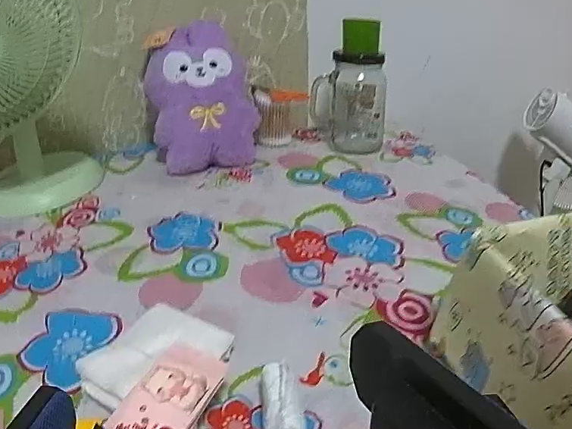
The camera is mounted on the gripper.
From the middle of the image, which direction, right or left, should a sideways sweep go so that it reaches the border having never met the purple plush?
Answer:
right
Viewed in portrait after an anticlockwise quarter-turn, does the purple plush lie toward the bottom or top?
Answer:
bottom
